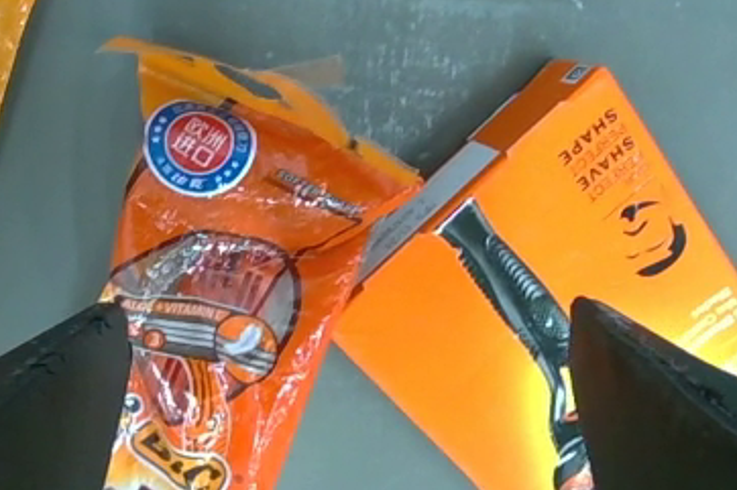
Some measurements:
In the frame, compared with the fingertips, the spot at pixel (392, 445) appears lower.
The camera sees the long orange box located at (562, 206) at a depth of 0.211 m.
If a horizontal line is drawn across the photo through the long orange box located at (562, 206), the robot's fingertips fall below it.
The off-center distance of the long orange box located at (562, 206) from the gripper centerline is 0.058 m to the right.
